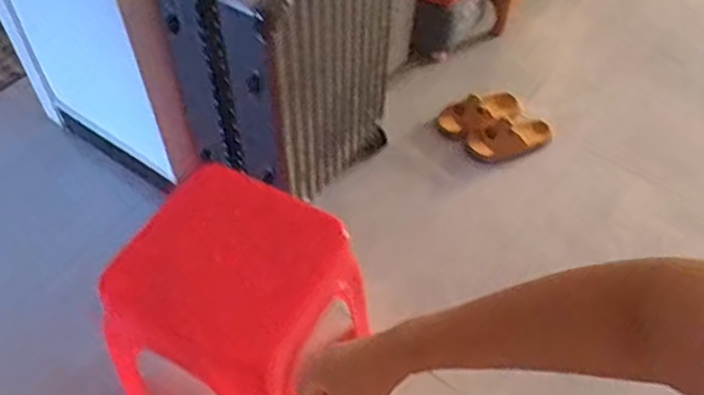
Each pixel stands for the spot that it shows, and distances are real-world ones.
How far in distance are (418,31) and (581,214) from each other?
0.658 m

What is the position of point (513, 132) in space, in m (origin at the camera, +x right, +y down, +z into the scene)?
(0.425, -0.172, 1.711)

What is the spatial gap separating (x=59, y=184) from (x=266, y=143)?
1.277 m

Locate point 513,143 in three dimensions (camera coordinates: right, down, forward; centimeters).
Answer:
(42.8, -14.2, 172.3)

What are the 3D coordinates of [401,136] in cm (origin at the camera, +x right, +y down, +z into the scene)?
(13.7, -17.1, 182.8)

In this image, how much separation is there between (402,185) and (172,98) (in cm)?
71.5

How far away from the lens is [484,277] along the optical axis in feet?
5.895

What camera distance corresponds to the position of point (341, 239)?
1032mm

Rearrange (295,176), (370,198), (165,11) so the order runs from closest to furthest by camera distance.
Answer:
(165,11) → (295,176) → (370,198)

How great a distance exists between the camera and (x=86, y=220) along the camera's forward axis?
7.458 ft

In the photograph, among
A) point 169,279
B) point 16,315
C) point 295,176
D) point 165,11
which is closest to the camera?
point 169,279

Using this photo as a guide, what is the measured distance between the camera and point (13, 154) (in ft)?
7.243

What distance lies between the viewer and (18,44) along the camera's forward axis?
1607mm

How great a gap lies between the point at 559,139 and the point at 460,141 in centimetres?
27.3

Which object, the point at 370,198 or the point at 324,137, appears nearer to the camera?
the point at 324,137

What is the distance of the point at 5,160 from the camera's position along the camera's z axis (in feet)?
7.207

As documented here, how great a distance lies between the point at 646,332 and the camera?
0.388 m

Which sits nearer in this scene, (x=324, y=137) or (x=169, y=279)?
(x=169, y=279)

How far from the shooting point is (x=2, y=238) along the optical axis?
7.082 feet

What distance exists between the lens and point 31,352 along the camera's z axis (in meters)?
2.065

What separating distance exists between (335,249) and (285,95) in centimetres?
33.6

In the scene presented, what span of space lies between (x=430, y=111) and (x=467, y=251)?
0.420 m
